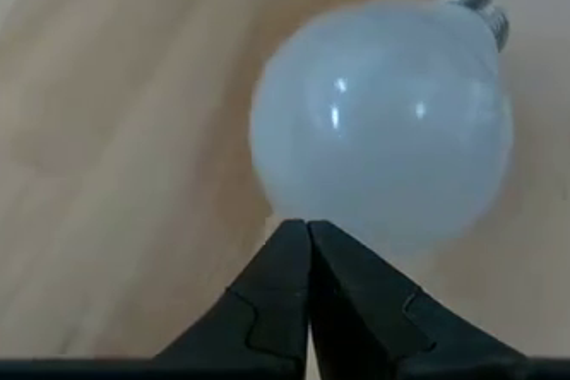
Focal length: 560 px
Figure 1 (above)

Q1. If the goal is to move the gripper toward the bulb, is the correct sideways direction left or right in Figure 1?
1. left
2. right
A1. 2.

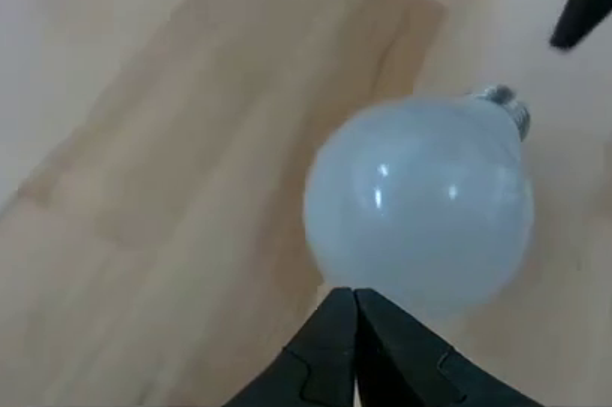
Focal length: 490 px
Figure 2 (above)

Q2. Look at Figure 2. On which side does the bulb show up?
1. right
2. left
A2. 1.

